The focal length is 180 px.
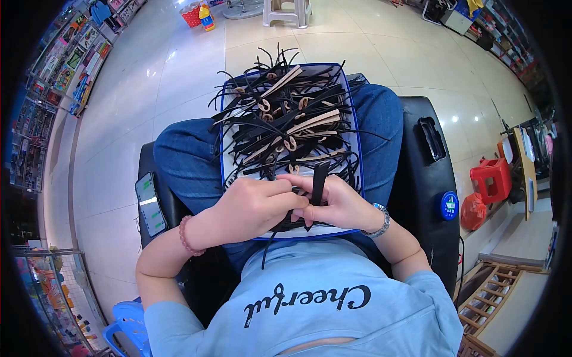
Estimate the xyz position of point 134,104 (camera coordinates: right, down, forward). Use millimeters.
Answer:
(-1357, -681, 1105)

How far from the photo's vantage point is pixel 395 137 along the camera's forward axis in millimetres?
336

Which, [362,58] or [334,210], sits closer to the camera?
[334,210]

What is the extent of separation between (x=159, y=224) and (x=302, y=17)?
5.200ft

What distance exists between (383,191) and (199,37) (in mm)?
1836

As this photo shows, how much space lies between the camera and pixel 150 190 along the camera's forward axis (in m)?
0.366

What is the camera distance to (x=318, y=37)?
106.5 centimetres

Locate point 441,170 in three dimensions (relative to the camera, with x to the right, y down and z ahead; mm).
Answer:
(385, -24, 331)

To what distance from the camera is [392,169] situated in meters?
0.363

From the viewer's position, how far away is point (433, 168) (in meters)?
0.336

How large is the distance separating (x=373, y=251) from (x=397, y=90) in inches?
43.80

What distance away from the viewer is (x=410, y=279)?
21.6 centimetres

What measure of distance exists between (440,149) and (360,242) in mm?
311

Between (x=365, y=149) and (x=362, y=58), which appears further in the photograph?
(x=362, y=58)

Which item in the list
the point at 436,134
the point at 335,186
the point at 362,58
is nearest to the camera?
the point at 335,186

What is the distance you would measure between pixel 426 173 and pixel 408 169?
0.049m

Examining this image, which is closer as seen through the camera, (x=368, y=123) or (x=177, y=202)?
(x=368, y=123)

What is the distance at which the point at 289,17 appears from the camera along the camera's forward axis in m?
0.980

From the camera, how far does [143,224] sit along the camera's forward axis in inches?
13.92

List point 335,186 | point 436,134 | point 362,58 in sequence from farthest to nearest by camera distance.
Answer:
point 362,58, point 436,134, point 335,186

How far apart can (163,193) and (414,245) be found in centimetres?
58.5

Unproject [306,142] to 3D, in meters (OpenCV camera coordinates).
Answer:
(0.043, -0.079, 0.375)

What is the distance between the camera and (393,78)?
3.238 ft
